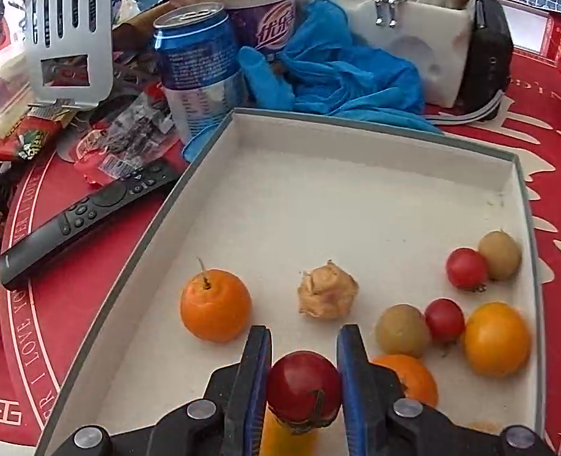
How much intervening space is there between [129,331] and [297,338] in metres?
0.09

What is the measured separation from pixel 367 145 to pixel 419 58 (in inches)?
4.35

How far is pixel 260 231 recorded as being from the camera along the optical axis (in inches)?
9.24

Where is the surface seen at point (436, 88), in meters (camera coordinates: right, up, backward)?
(0.137, 0.126, -0.300)

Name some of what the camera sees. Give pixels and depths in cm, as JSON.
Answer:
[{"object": "remote", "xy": [85, 224], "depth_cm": 24.1}, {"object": "mandarin", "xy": [215, 305], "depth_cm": 17.0}, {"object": "white tray", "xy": [348, 187], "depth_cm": 25.1}, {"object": "red cherry tomato", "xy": [304, 386], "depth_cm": 10.0}, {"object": "purple cup", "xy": [260, 10], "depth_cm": 25.6}, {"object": "blue can", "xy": [198, 71], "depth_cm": 24.5}]

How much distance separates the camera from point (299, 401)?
0.321 feet

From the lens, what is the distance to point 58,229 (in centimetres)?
23.9

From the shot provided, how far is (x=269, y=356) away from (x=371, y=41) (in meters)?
0.28

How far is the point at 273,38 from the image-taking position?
0.917 feet

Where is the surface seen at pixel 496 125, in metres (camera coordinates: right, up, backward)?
(0.197, 0.097, -0.296)

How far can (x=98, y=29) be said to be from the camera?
0.25m

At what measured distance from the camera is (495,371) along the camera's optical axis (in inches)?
5.56

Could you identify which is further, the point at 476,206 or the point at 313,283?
the point at 476,206

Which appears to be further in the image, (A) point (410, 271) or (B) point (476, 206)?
(B) point (476, 206)

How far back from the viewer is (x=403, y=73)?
0.27 m

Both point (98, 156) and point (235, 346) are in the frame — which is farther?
point (98, 156)

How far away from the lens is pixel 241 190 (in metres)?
0.26

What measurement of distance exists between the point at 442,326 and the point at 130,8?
48.7 centimetres
